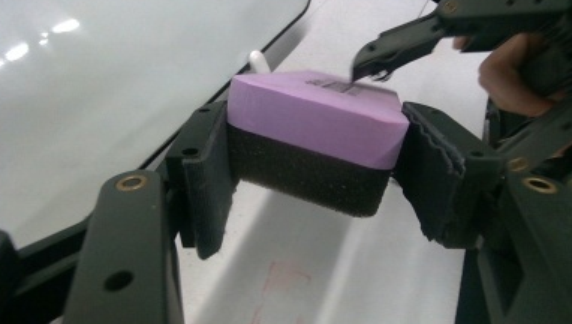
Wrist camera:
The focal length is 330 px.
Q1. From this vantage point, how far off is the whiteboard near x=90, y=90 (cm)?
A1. 13.6

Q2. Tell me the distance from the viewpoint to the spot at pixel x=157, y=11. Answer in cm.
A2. 15.8

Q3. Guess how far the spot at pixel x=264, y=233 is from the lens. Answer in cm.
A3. 19.0

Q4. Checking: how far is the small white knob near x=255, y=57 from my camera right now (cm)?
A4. 21.1

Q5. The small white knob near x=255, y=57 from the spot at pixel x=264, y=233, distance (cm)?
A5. 11.1

